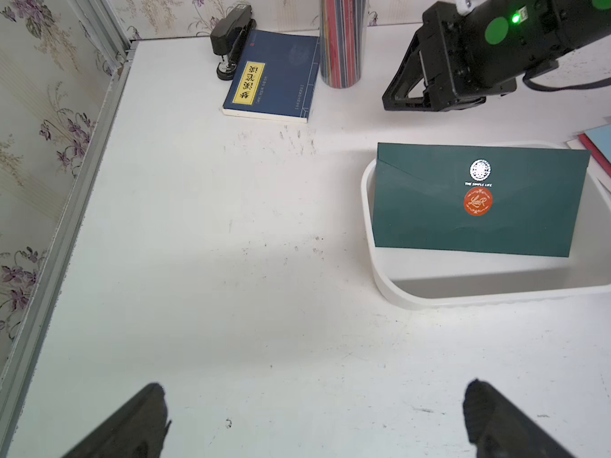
Relative to where the hand is now, is the white storage box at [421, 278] left or right? Answer in a sentence.
In the photo, the white storage box is found to the right of the gripper.

Estimate how much forward motion is left before the fingertips draw level with the white storage box. Answer in a sentence.
Ignoring sideways offset, the white storage box is ahead of the fingertips along the approach axis by 21.1 cm.

From fingertips to the green envelope, what's the distance? Tell me briefly.
Distance from the fingertips to the green envelope: 28.1 cm.

